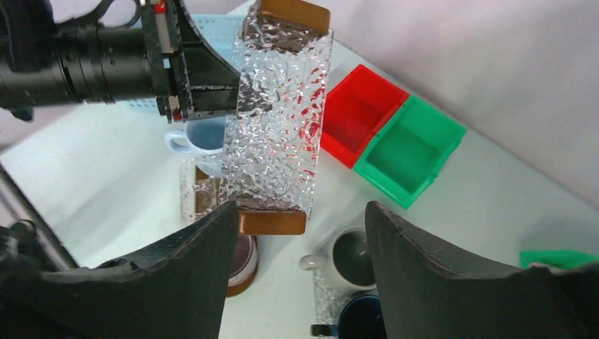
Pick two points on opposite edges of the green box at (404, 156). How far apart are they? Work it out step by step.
Physical size ≈ 18.5 cm
Edge pixels: (380, 189), (440, 111)
Apparent size = √((440 - 380)² + (189 - 111)²) = 98 px
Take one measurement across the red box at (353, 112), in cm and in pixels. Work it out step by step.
Physical size ≈ 18.3 cm
Edge pixels: (325, 149), (382, 77)
Apparent size = √((382 - 325)² + (149 - 77)²) = 92 px
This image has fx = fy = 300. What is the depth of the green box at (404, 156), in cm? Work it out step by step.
Depth = focal length × physical size / apparent size = 300 × 18.5 / 98 = 56.6 cm
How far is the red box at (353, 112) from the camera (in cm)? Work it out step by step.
Depth = focal length × physical size / apparent size = 300 × 18.3 / 92 = 59.7 cm
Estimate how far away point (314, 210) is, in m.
0.548
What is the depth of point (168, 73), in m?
0.236
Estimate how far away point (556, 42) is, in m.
0.459
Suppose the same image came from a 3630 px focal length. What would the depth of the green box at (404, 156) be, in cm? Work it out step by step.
Depth = focal length × physical size / apparent size = 3630 × 18.5 / 98 = 685.3 cm
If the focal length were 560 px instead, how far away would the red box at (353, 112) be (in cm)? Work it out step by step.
Depth = focal length × physical size / apparent size = 560 × 18.3 / 92 = 111.4 cm
